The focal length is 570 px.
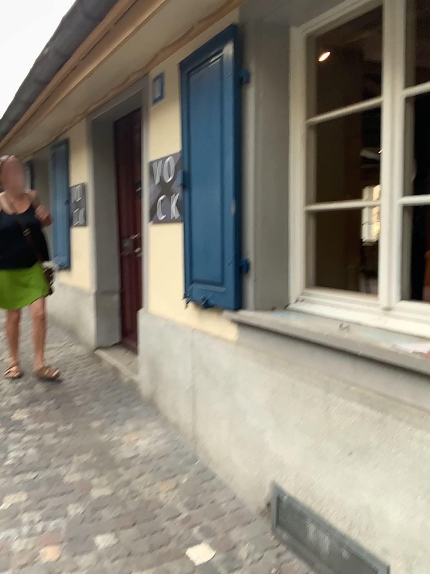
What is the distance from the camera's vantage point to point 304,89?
2.54 metres

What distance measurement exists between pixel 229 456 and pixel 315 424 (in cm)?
76

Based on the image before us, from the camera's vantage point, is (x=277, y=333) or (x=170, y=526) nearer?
(x=277, y=333)

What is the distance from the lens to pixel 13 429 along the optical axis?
347cm

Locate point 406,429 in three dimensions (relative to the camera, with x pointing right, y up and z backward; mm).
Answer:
(564, -421, -1688)

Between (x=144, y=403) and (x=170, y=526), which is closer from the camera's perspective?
(x=170, y=526)

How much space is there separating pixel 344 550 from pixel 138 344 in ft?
7.15

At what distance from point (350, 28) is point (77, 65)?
1.96 m

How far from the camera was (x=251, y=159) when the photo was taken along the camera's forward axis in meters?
2.50

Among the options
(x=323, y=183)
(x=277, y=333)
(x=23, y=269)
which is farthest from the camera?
(x=23, y=269)

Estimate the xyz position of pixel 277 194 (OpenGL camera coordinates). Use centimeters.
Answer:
(28, 42, -257)

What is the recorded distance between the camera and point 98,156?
191 inches

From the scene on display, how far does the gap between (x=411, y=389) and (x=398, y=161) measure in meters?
0.83

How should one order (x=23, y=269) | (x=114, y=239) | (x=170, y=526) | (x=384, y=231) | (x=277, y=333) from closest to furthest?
1. (x=384, y=231)
2. (x=277, y=333)
3. (x=170, y=526)
4. (x=23, y=269)
5. (x=114, y=239)

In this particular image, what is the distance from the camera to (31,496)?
271cm

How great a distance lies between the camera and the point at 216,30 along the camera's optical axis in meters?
2.75

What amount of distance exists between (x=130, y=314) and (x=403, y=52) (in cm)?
310

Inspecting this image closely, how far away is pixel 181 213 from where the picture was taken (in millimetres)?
3187

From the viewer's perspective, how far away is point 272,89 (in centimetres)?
252

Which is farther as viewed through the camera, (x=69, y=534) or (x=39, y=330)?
(x=39, y=330)

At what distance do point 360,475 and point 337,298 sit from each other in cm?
79

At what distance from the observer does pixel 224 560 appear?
2250mm

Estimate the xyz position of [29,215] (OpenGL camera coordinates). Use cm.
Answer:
(-140, 54, -431)
